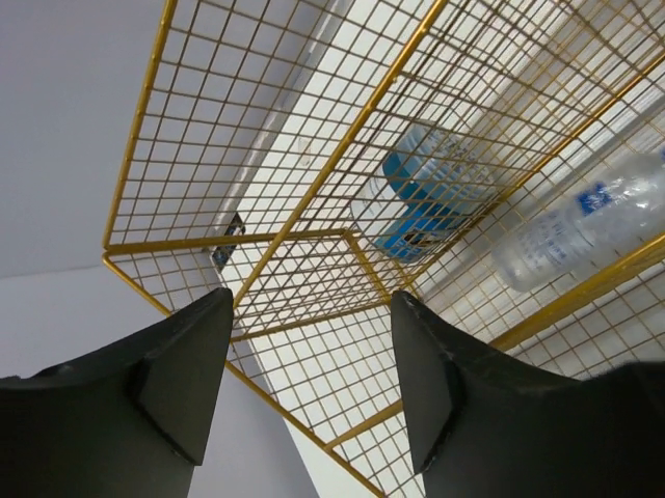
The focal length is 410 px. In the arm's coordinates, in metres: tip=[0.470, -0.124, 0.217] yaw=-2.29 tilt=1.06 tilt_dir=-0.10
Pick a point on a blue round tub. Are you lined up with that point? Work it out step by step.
Blue round tub: pixel (421, 201)
Where the gripper would land, going straight down: (507, 260)
Offset right in the picture: about -0.024 m
Offset up in the picture: about 0.038 m
Picture right, in the arm's axes = (cos(yaw), sin(yaw)) = (cos(-2.29), sin(-2.29)) = (-0.659, -0.752)
Picture up, in the arm's axes = (-sin(yaw), cos(yaw)) = (0.752, -0.659)
Move = offset right * picture right + offset up * picture up = -0.024 * (-0.659, -0.752) + 0.038 * (0.752, -0.659) = (0.044, -0.007) m
Goal = tip + move = (0.470, -0.124) + (0.044, -0.007) = (0.514, -0.131) m
Distance to move = sqrt(0.044^2 + (-0.007)^2) = 0.045 m
Lined up (within 0.02 m)? 0.045 >= 0.02, so no
